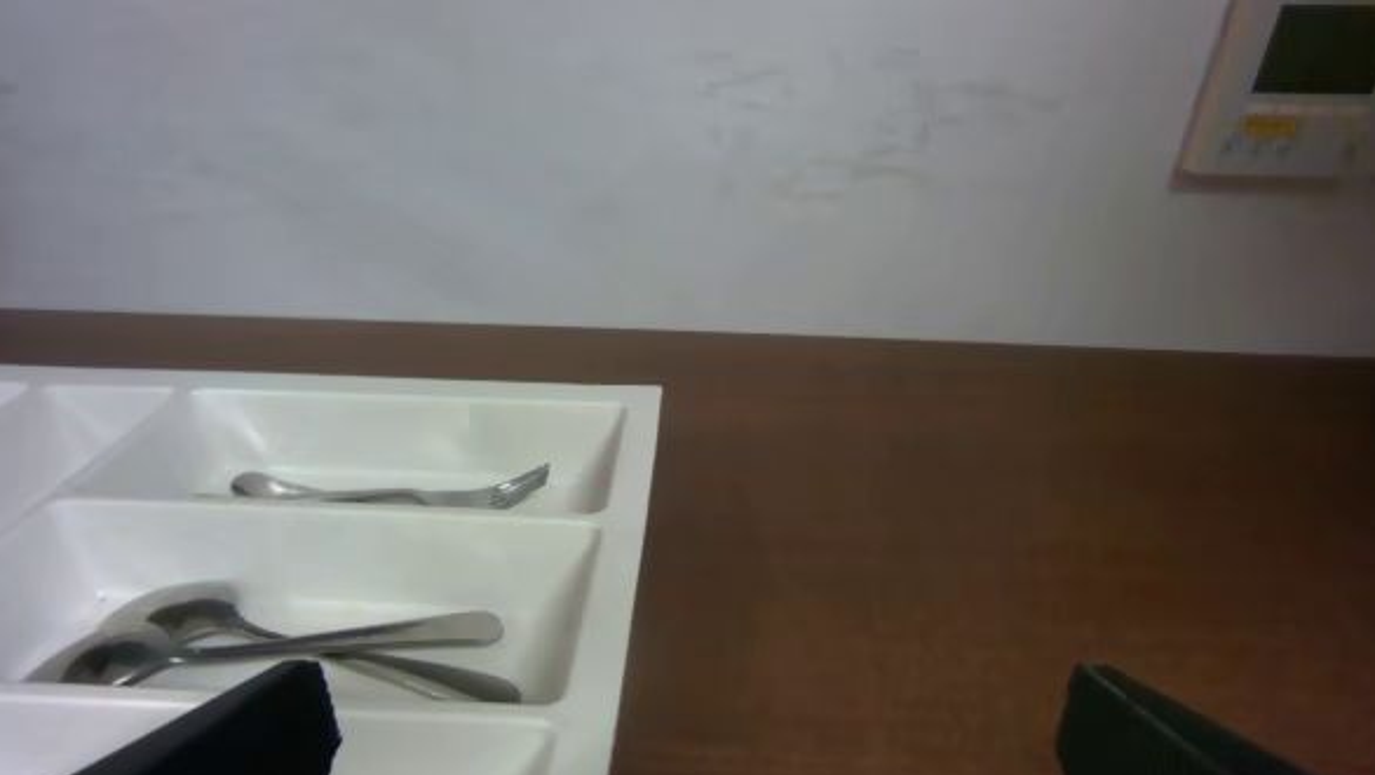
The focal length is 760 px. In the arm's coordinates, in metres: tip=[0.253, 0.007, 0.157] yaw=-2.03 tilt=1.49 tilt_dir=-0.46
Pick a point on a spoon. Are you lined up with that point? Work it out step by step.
Spoon: pixel (191, 609)
Going straight down, the gripper lands: below the image
Gap right in the image: about -0.211 m
Gap up in the image: about 0.176 m
Image right, in the arm's axes = (cos(yaw), sin(yaw)) = (cos(-2.03), sin(-2.03)) = (-0.443, -0.896)
Image up, in the arm's axes = (-sin(yaw), cos(yaw)) = (0.896, -0.443)
Move = gap right * image right + gap up * image up = -0.211 * (-0.443, -0.896) + 0.176 * (0.896, -0.443) = (0.251, 0.111) m
New position = tip + move = (0.253, 0.007) + (0.251, 0.111) = (0.504, 0.118) m
Distance to move = sqrt(0.251^2 + 0.111^2) = 0.274 m
Lined up (within 0.02 m)? 0.274 >= 0.02, so no
